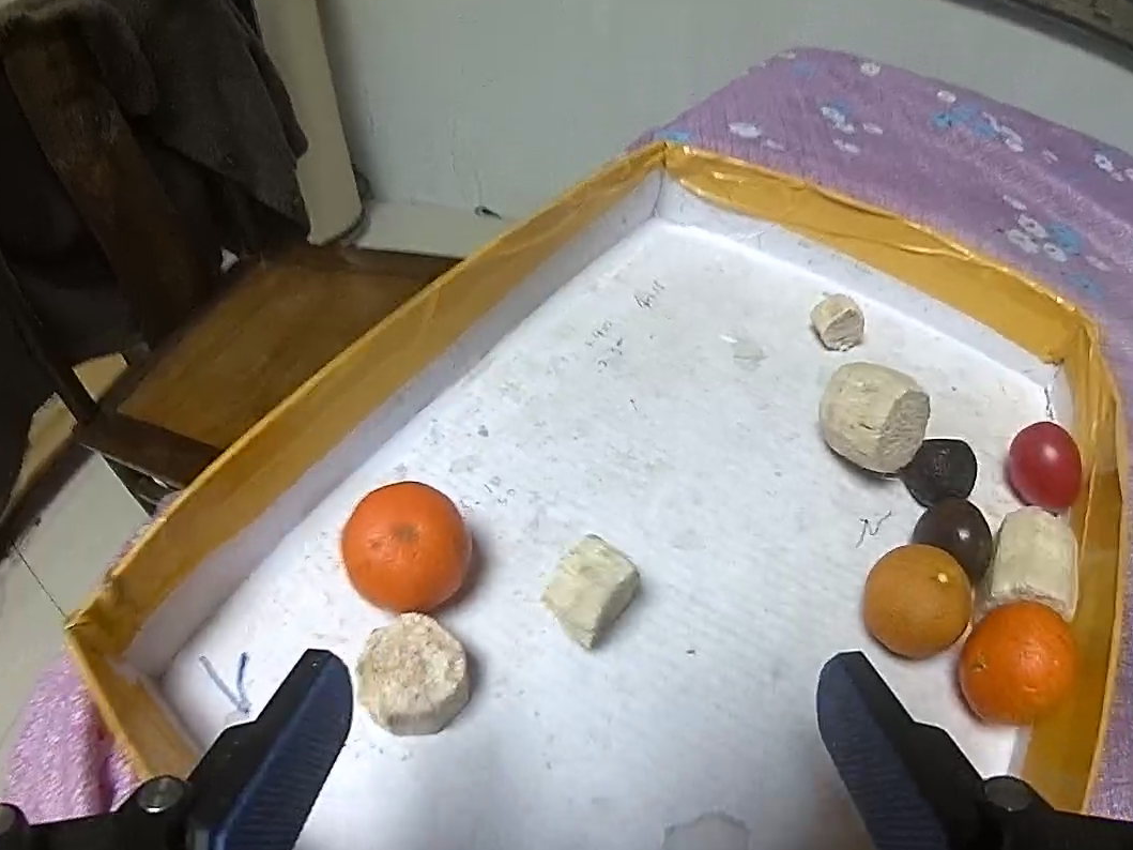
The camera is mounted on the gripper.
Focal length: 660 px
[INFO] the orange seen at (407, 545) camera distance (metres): 0.15
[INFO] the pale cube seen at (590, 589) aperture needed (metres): 0.02
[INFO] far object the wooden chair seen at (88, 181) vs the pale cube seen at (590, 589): wooden chair
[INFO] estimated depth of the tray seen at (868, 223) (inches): 10
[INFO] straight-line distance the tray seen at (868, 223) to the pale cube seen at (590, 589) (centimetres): 20
